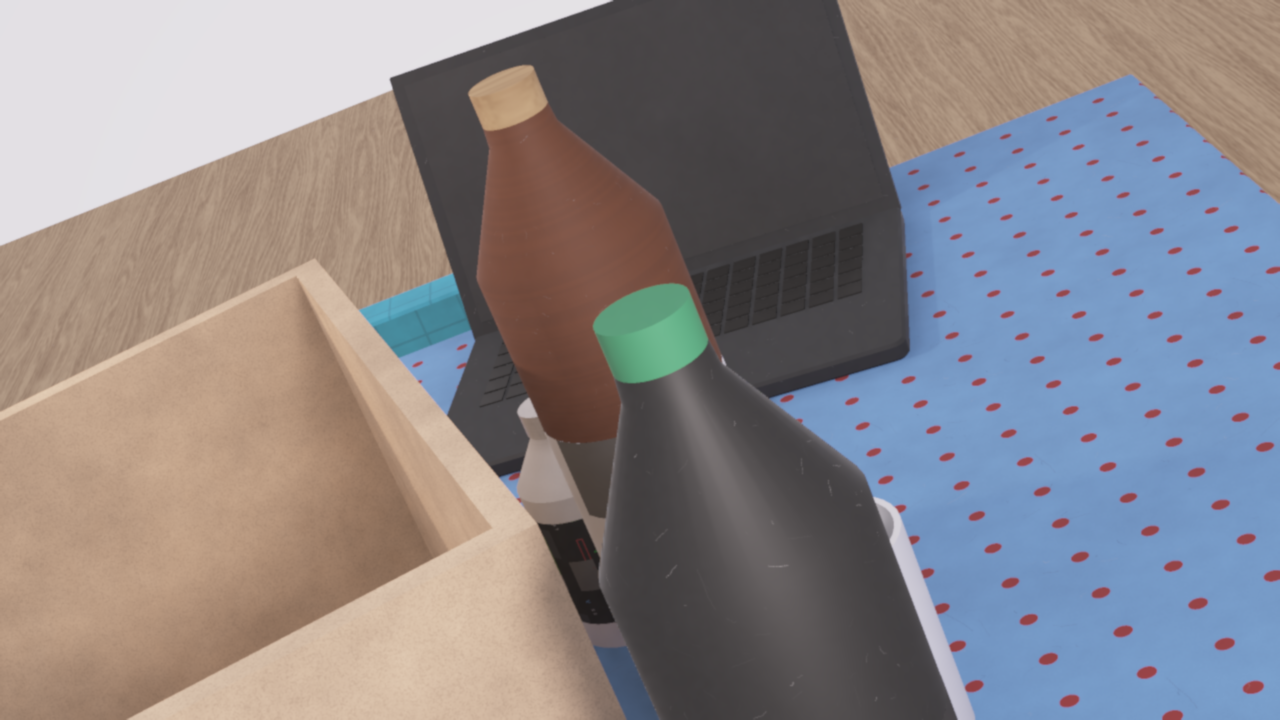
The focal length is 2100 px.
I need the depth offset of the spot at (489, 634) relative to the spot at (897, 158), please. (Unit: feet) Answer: -9.3 feet
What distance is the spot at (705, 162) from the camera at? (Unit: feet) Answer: 4.7 feet
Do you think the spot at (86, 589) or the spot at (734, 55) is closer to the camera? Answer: The spot at (86, 589)
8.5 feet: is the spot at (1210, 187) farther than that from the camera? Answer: No
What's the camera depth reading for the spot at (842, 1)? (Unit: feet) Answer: 14.8 feet
